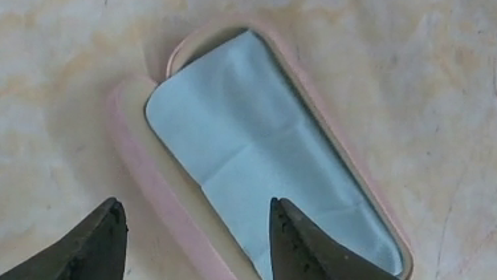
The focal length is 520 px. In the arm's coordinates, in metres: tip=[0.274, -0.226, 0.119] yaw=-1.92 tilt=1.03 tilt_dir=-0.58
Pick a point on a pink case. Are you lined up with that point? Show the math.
Pink case: pixel (175, 197)
Where the gripper would land, going straight down: (122, 210)
Offset right in the picture ≈ 0.023 m
Offset up in the picture ≈ 0.006 m
Picture right, in the arm's axes = (cos(yaw), sin(yaw)) = (cos(-1.92), sin(-1.92)) = (-0.342, -0.940)
Picture up, in the arm's axes = (-sin(yaw), cos(yaw)) = (0.940, -0.342)
Move = offset right × picture right + offset up × picture up = 0.023 × (-0.342, -0.940) + 0.006 × (0.940, -0.342) = (-0.002, -0.024) m
Target = tip + move = (0.274, -0.226) + (-0.002, -0.024) = (0.272, -0.250) m
Length of the move = √((-0.002)² + (-0.024)²) = 0.024 m
Lined up (within 0.02 m)? 0.024 ≥ 0.02, so no
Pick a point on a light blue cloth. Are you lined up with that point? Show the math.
Light blue cloth: pixel (228, 114)
Where the gripper would land, going straight down: (122, 210)
Offset right in the picture ≈ 0.047 m
Offset up in the picture ≈ 0.046 m
Picture right, in the arm's axes = (cos(yaw), sin(yaw)) = (cos(-1.92), sin(-1.92)) = (-0.342, -0.940)
Picture up, in the arm's axes = (-sin(yaw), cos(yaw)) = (0.940, -0.342)
Move = offset right × picture right + offset up × picture up = 0.047 × (-0.342, -0.940) + 0.046 × (0.940, -0.342) = (0.027, -0.060) m
Target = tip + move = (0.274, -0.226) + (0.027, -0.060) = (0.301, -0.286) m
Length of the move = √(0.027² + (-0.060)²) = 0.066 m
Lined up (within 0.02 m)? 0.066 ≥ 0.02, so no
